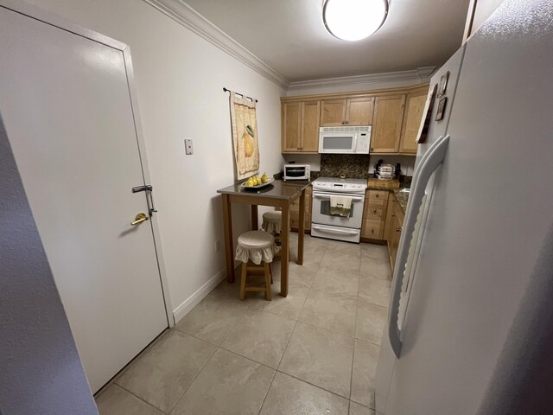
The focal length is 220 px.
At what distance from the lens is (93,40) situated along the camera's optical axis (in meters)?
1.07

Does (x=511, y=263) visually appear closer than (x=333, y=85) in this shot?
Yes

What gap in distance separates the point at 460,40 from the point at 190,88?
8.42 feet

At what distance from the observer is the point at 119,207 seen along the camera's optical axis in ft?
4.21

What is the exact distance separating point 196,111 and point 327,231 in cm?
238

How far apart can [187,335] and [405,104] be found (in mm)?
3559

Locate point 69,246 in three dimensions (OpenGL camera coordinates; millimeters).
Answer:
(-1018, -193, -1083)

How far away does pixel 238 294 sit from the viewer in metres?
2.18

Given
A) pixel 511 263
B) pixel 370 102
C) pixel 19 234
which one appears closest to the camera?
pixel 511 263

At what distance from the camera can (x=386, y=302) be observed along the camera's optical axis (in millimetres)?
2055

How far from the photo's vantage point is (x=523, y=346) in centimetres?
23

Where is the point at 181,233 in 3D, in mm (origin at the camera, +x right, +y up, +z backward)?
(-783, -216, -1806)

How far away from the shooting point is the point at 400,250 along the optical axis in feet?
2.26

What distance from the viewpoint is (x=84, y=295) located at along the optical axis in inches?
46.0

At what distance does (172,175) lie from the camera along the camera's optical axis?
5.43 feet

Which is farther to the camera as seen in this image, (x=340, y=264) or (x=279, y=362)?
(x=340, y=264)

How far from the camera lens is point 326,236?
3.40 m

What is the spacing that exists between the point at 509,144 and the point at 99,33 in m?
1.64

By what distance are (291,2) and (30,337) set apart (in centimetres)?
208

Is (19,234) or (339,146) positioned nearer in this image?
(19,234)

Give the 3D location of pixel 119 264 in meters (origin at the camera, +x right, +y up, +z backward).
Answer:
(-0.95, -0.34, -1.33)

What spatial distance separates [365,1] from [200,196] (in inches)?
71.9

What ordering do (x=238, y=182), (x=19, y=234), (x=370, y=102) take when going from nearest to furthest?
(x=19, y=234) → (x=238, y=182) → (x=370, y=102)
